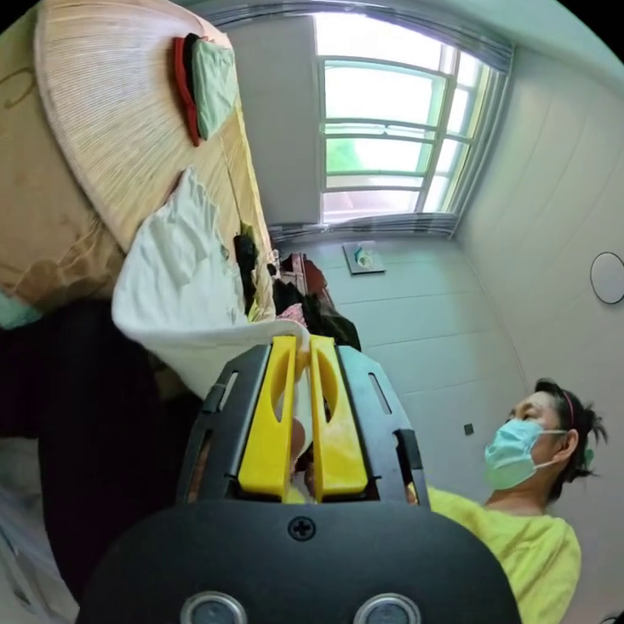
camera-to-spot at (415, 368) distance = 221 centimetres
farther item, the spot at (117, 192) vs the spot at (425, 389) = the spot at (425, 389)
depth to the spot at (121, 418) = 19 centimetres
